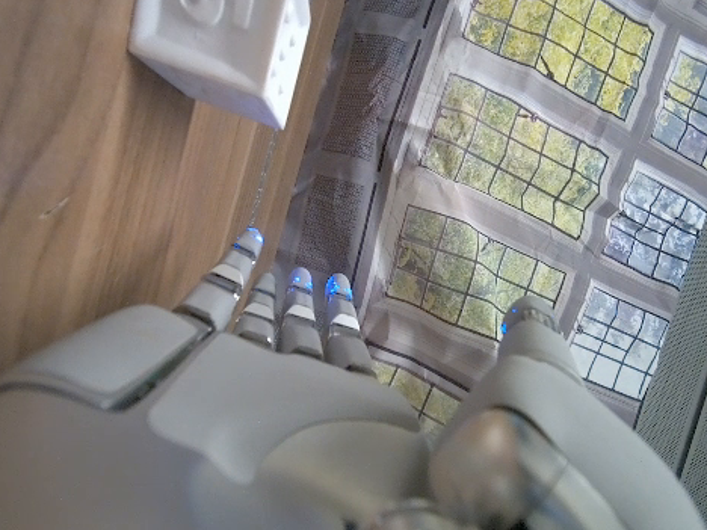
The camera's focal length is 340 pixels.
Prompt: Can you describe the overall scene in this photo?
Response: A pale grey robotic hand with small blue lights on its fingertips reaches in from the bottom of the view. At the upper left, a white block-like object sits against a wood-grain surface. To the right is a wrinkled, printed-looking picture of windows with gridded panes and greenery beyond them.

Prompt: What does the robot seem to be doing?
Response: Possibly reaching toward a white block

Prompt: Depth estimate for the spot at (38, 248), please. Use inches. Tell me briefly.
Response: Around 4.3 inches.

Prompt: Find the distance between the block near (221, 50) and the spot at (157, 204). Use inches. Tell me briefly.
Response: Roughly 3.3 inches in a straight line.

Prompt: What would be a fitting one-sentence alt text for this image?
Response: A robotic hand with glowing blue fingertips extends near a white block, with wood grain and a window scene behind it.

